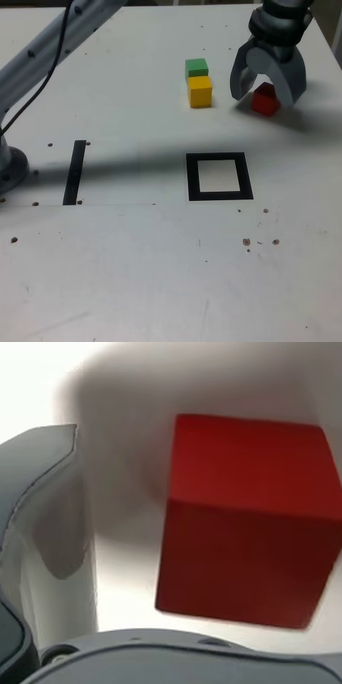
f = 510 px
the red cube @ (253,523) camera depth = 12.0 cm
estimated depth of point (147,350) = 13.4 cm
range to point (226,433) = 14.1 cm
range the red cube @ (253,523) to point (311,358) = 4.8 cm
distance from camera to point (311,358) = 13.5 cm
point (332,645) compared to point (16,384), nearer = point (16,384)
